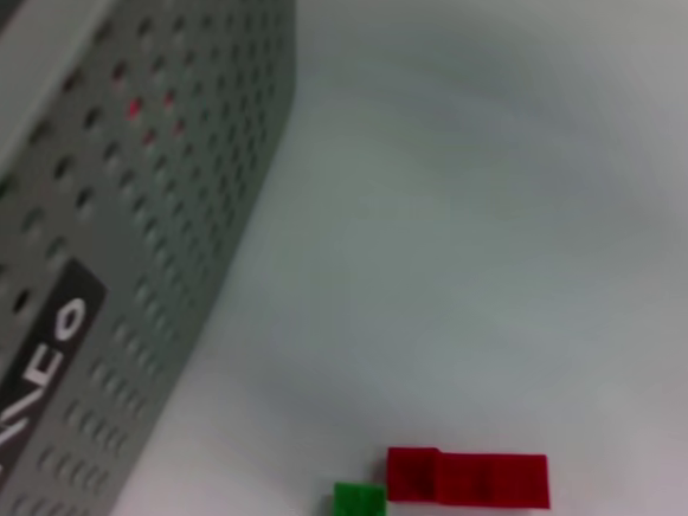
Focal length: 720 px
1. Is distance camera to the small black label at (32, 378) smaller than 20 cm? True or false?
true
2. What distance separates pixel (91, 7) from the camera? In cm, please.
10.0 cm
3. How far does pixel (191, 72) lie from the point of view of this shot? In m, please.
0.156 m
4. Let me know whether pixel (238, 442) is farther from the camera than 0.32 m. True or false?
false
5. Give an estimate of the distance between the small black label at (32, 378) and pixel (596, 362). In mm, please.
181 mm
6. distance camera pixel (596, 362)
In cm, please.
24.4 cm
